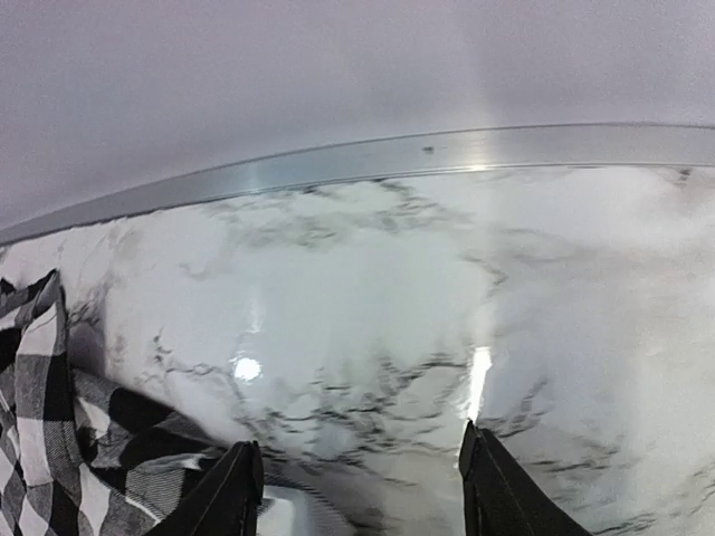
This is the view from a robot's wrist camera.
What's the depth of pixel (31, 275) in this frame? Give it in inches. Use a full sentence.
From the viewpoint of this photo, pixel (31, 275) is 10.7 in away.
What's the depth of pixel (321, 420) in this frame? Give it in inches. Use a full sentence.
From the viewpoint of this photo, pixel (321, 420) is 5.0 in away.
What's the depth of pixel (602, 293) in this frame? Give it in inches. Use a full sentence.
From the viewpoint of this photo, pixel (602, 293) is 4.1 in away.
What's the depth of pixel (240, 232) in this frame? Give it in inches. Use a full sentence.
From the viewpoint of this photo, pixel (240, 232) is 6.7 in away.
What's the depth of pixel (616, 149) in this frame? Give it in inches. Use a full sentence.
From the viewpoint of this photo, pixel (616, 149) is 4.6 in away.
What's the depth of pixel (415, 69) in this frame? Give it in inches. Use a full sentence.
From the viewpoint of this photo, pixel (415, 69) is 5.1 in away.
